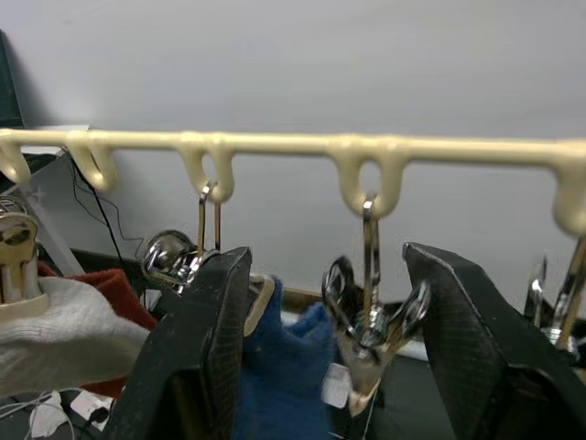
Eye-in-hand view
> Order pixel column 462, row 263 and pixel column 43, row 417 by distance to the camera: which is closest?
pixel column 462, row 263
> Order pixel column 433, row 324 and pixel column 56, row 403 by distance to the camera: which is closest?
pixel column 433, row 324
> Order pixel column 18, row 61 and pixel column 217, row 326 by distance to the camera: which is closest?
pixel column 217, row 326
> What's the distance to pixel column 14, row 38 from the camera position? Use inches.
34.2 inches
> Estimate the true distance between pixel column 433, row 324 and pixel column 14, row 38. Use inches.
45.6 inches
